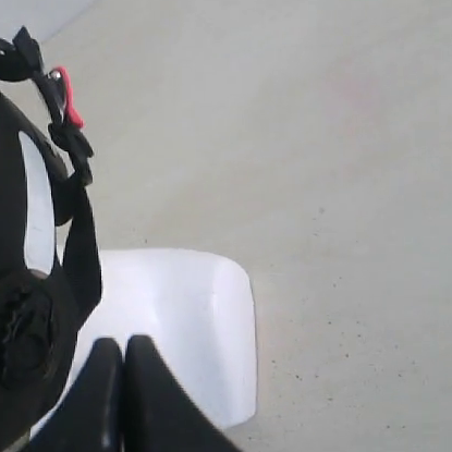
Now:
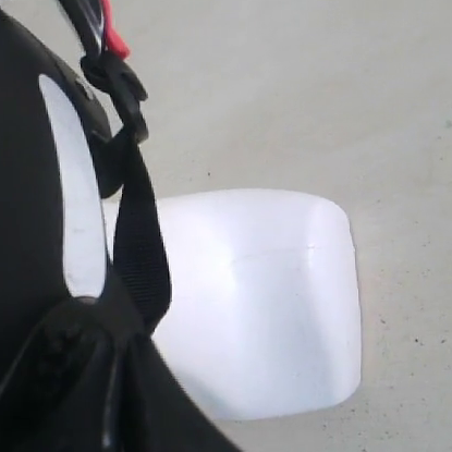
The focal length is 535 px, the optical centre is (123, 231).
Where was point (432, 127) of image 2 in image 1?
[310, 211]
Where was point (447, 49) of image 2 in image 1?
[321, 154]
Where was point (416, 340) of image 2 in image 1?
[297, 376]
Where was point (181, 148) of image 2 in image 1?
[123, 218]
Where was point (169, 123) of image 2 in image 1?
[115, 197]
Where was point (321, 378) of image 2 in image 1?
[221, 402]
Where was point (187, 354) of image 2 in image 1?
hidden
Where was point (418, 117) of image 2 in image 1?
[301, 202]
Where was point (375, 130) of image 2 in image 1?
[271, 211]
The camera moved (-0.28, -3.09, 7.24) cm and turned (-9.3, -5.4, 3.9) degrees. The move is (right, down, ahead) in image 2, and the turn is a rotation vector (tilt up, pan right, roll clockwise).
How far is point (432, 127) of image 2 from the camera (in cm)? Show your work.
In image 1: (310, 211)
Lens distortion: small
With the camera's turn undone = (310, 211) rotated by (9.3, 5.4, -3.9) degrees = (369, 105)
Parallax in x = 369 - 432 = -63 px
Pixels from centre = 369 - 123 = 246 px
Depth = (focal length * move right - pixels from centre * move ahead) / parallax = (535 * (-0.28) - 246 * 7.24) / (-63) = (-149.8 - 1781.04) / (-63) = -1930.84 / (-63) = 30.6 cm
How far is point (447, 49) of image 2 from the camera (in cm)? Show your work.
In image 1: (321, 154)
Lens distortion: too large to triangulate
Estimated depth: about 31.2 cm
